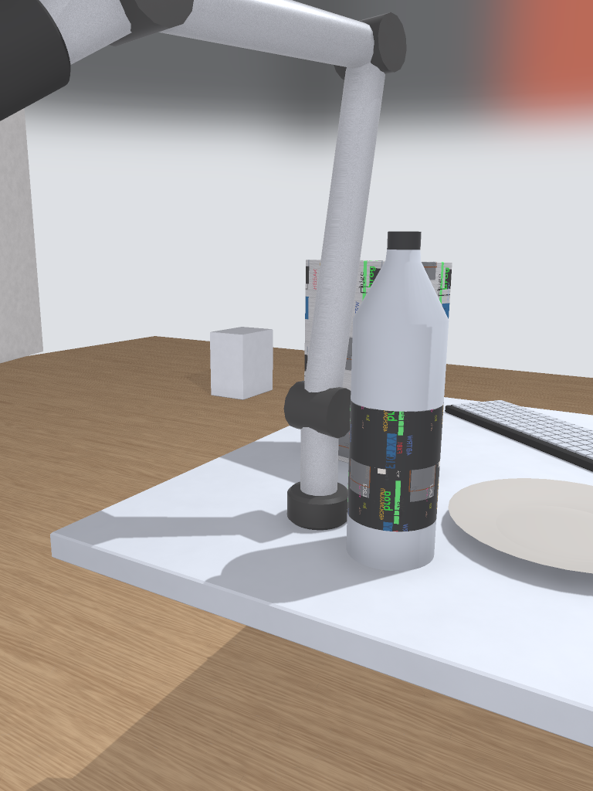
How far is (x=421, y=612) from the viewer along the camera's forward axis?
52.9 centimetres

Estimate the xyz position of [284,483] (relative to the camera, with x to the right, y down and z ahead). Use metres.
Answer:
(-0.015, 0.114, 0.820)

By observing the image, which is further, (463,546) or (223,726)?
(223,726)

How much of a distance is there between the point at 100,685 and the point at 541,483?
1.093m

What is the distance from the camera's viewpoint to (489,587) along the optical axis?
1.873 feet

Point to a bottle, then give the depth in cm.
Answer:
(396, 413), 56.5 cm

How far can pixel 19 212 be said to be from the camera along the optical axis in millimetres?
5491

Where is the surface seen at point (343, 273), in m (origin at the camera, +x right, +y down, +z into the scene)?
(0.049, -0.126, 0.656)

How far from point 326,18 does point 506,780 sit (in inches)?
49.00

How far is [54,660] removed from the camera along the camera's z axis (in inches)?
58.37

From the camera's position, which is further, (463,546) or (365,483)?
(463,546)

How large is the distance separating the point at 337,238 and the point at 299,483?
10.79 inches

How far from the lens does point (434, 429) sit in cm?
58.0

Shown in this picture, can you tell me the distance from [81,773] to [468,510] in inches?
36.65

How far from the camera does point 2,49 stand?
13.23 inches

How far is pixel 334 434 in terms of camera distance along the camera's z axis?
66.5 centimetres

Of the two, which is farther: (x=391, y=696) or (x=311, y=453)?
(x=391, y=696)

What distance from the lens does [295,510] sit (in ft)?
2.257
